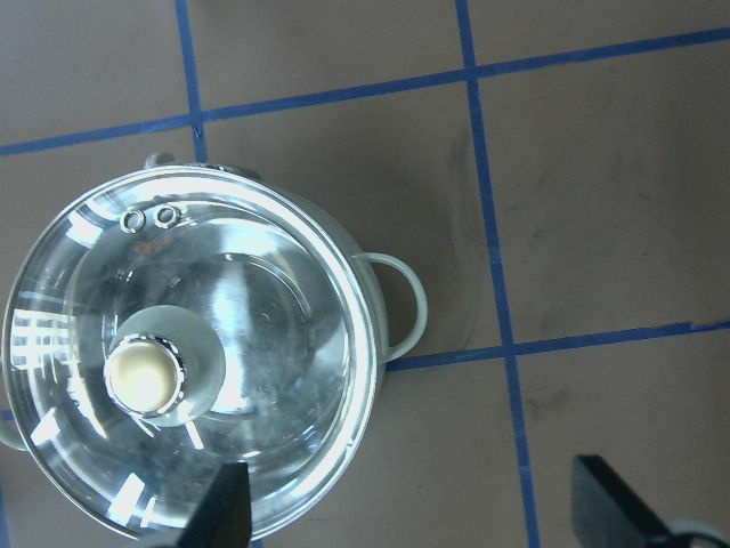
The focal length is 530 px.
How far is the spot at pixel column 435, row 198 from me, looking through this camera?
(A) 206 mm
(B) 985 mm
(C) 450 mm
(D) 2155 mm
C
Camera distance of the spot at pixel column 78, row 152?
(A) 470 mm
(B) 745 mm
A
does the spot at pixel column 373, row 81 sit further than 200 mm away from the lens
(A) Yes
(B) No
A
Estimate how far from the lens the spot at pixel column 112, row 50 is.
(A) 806 mm
(B) 465 mm
(C) 268 mm
B
